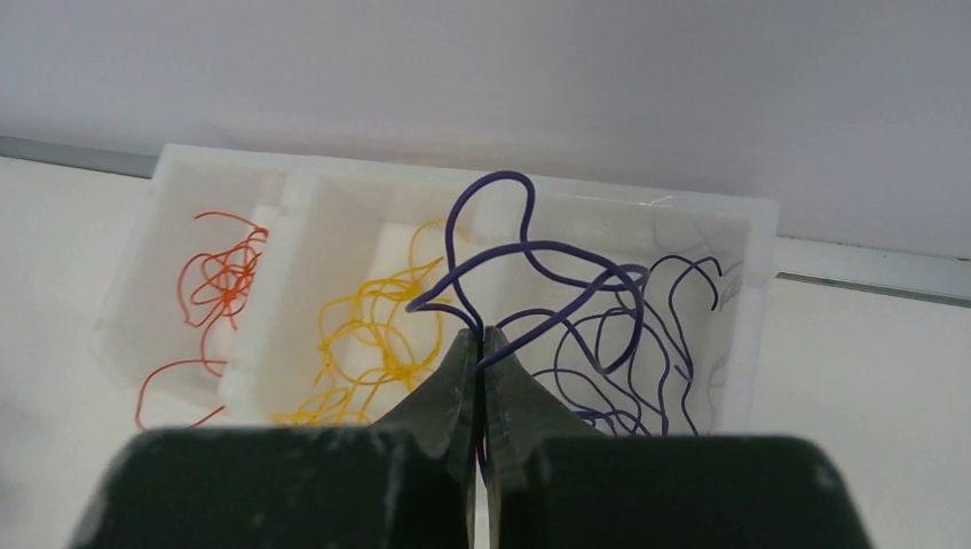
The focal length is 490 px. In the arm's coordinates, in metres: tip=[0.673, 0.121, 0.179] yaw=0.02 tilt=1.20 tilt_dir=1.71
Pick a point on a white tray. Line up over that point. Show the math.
White tray: pixel (709, 217)
Spot straight below the gripper: (560, 377)
Offset right in the picture ≈ 0.081 m
Offset up in the picture ≈ 0.059 m
Picture right, in the arm's axes = (cos(yaw), sin(yaw)) = (cos(0.02), sin(0.02)) = (1.000, 0.020)
Picture up, in the arm's axes = (-sin(yaw), cos(yaw)) = (-0.020, 1.000)
Move = offset right × picture right + offset up × picture up = 0.081 × (1.000, 0.020) + 0.059 × (-0.020, 1.000) = (0.080, 0.061) m
New position = tip + move = (0.673, 0.121) + (0.080, 0.061) = (0.753, 0.182) m
Distance to move = √(0.080² + 0.061²) = 0.101 m
Lined up already (within 0.02 m)? 0.101 ≥ 0.02, so no
